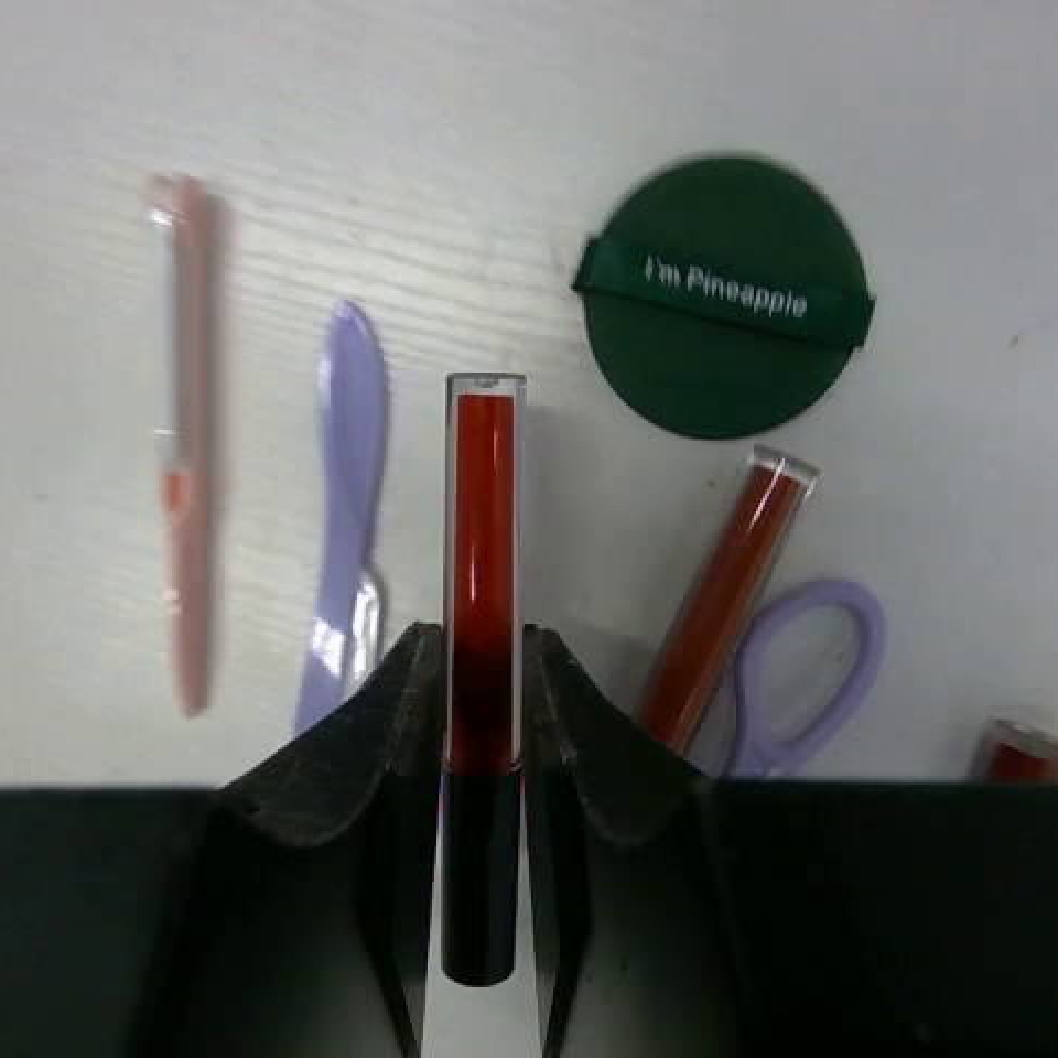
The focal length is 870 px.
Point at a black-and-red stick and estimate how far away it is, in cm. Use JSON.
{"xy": [488, 472], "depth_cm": 13.7}
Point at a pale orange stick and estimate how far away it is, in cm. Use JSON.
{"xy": [181, 444], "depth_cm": 17.4}
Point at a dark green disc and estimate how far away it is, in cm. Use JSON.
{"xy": [724, 294], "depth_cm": 15.9}
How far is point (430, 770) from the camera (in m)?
0.109
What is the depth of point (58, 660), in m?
0.182
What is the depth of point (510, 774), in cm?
13.6
